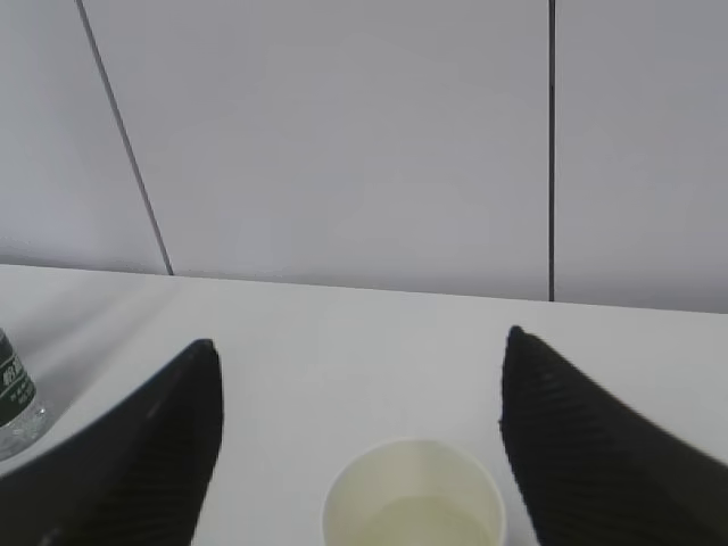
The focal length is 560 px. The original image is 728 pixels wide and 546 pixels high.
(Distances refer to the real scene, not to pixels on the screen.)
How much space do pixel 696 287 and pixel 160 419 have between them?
0.463 meters

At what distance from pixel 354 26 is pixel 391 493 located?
334 millimetres

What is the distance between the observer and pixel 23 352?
538mm

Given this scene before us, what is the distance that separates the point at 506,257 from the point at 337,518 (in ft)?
0.994

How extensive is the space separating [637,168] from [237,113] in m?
0.335

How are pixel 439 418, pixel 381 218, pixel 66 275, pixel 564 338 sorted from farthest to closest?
pixel 66 275, pixel 381 218, pixel 564 338, pixel 439 418

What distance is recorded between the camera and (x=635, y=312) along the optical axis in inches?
17.45

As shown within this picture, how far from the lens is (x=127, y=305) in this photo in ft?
1.917

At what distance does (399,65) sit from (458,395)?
253 millimetres

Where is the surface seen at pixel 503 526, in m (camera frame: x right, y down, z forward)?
(0.055, 0.109, 0.225)

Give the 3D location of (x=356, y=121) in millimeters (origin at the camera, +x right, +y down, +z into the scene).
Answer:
(-8, -111, 470)

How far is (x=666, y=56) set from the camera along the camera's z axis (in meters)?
0.375

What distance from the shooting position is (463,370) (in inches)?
16.36

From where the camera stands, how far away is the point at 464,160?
0.457 metres

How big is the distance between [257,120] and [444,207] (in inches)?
7.25

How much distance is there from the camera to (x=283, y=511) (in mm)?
334

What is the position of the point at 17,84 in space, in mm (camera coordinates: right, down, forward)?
(-355, -171, 572)

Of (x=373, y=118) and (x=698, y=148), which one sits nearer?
(x=698, y=148)

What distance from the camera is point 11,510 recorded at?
2.53 inches

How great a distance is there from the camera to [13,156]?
629mm

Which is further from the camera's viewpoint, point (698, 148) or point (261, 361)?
point (261, 361)

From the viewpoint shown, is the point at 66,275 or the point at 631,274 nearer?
the point at 631,274

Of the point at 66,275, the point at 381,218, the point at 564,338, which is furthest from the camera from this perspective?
the point at 66,275
